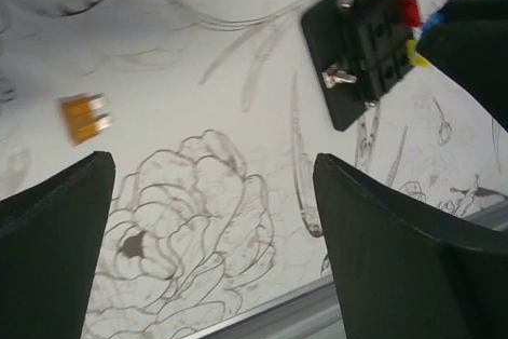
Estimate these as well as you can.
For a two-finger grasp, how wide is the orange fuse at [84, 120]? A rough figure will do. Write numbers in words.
Two centimetres
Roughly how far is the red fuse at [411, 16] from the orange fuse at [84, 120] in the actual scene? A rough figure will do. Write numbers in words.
Twenty centimetres
